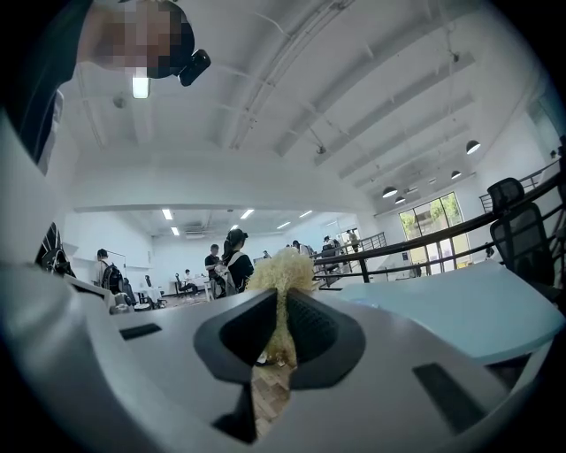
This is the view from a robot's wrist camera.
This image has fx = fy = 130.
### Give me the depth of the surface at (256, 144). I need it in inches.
About 111.7 inches from the camera.

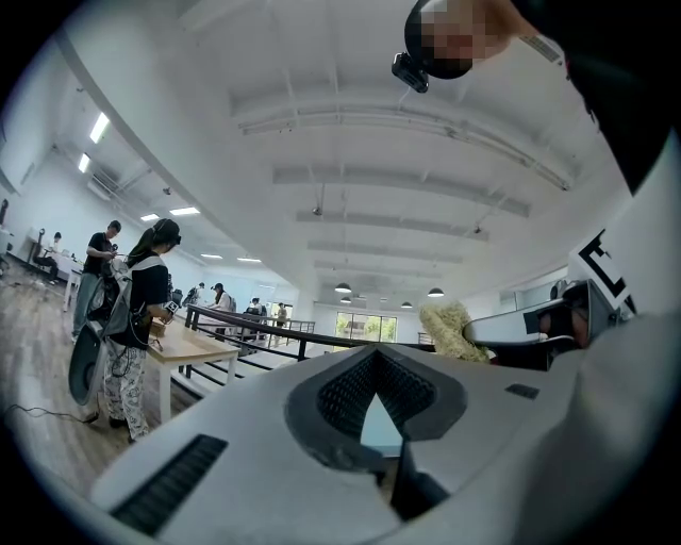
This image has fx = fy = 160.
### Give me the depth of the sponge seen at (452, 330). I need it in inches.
About 5.5 inches from the camera.

